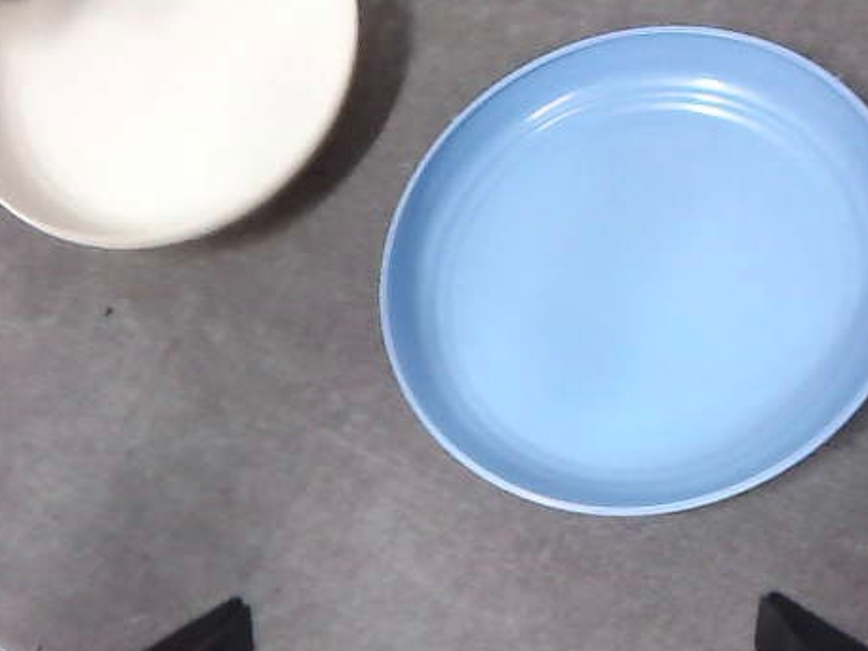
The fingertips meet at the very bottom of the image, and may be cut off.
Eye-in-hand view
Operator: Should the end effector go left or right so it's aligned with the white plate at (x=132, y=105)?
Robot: Aligning the TCP with the white plate at (x=132, y=105) requires a shift to the left.
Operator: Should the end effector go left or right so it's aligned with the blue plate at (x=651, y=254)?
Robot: Aligning the TCP with the blue plate at (x=651, y=254) requires a shift to the right.
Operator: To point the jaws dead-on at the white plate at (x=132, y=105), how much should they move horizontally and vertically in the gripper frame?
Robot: In the end effector's frame, pointing the fingers straight at the white plate at (x=132, y=105) calls for a shift of 18.5 cm left and 6.2 cm up.
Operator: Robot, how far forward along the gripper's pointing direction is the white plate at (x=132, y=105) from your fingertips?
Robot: The approach-axis offset between the TCP and the white plate at (x=132, y=105) is 35.1 cm.
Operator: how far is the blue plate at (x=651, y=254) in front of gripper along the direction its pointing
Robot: The blue plate at (x=651, y=254) lies ahead of the gripper tips, along the gripper axis, by 23.8 cm.
